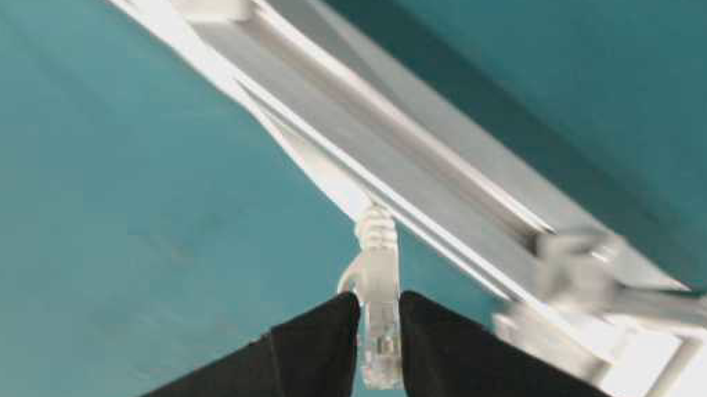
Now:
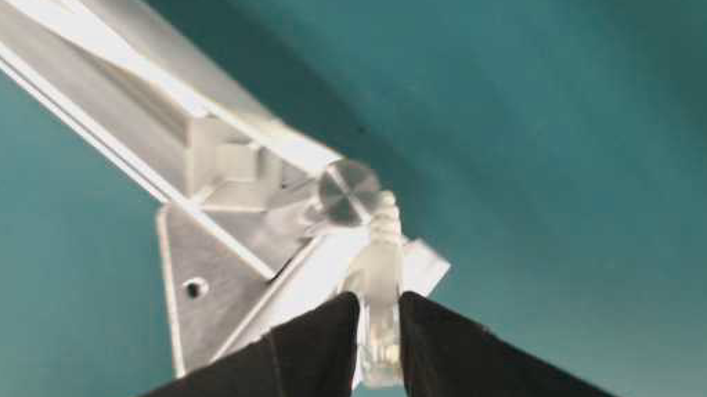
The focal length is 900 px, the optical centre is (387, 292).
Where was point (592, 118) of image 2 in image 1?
out of view
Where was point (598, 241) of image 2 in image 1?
out of view
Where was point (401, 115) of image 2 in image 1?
[683, 202]
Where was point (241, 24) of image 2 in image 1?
[546, 137]
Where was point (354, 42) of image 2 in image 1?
[640, 142]
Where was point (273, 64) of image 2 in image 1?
[574, 169]
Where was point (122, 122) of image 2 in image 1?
[482, 243]
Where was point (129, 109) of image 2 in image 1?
[486, 232]
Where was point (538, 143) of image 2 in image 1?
out of view
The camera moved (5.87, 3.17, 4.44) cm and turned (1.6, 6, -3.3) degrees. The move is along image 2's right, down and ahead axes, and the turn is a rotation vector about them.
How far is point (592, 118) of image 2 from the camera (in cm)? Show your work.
Match in image 1: out of view, so can't triangulate
Depth ≈ 25.3 cm
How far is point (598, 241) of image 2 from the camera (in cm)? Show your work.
Match in image 1: out of view, so can't triangulate
Depth ≈ 25.3 cm
